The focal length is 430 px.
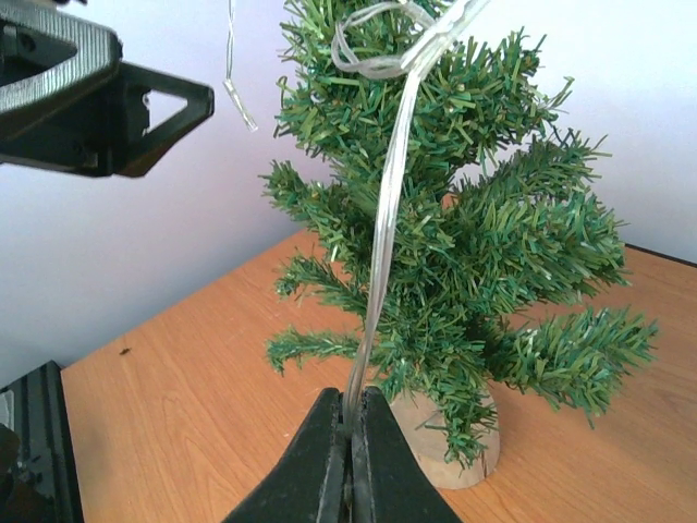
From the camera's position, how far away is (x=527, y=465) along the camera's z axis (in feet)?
1.241

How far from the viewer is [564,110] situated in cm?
56.1

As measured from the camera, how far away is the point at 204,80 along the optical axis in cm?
69.6

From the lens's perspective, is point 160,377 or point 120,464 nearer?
point 120,464

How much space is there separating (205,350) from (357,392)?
577 millimetres

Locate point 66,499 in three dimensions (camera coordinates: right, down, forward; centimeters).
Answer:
(-30.8, 26.3, 46.2)

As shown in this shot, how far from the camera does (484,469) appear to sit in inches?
14.60

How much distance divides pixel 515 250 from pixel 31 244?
70.2cm

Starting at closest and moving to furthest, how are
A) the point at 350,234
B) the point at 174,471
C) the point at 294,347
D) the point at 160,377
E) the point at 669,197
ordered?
the point at 350,234 < the point at 294,347 < the point at 174,471 < the point at 669,197 < the point at 160,377

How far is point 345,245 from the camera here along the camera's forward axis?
0.703ft

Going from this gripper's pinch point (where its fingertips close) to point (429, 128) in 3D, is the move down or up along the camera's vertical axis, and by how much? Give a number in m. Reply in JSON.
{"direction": "up", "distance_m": 0.094}

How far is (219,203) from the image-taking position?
0.783 metres

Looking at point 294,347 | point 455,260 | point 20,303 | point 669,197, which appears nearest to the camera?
point 455,260

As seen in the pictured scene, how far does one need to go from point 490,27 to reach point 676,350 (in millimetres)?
460

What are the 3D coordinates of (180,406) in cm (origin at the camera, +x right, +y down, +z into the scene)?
(-21.4, 18.8, 53.9)

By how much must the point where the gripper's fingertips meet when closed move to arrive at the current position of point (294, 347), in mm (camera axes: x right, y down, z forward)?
(-46, 40, 260)

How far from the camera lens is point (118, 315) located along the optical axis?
2.437ft

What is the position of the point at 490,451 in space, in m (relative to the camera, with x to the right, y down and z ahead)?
(0.126, 0.169, 0.373)

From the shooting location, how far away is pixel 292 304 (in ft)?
2.129

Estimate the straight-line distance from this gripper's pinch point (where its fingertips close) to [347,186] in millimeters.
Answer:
146

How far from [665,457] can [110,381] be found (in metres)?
0.661

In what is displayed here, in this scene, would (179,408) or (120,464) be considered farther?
(179,408)

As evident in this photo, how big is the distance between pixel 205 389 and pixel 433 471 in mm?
319

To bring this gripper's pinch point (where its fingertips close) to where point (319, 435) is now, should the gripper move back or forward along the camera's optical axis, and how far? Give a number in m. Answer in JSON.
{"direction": "back", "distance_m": 0.026}

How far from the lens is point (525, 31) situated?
54.4 cm

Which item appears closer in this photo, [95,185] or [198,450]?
[198,450]

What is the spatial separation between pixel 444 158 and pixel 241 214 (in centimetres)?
65.3
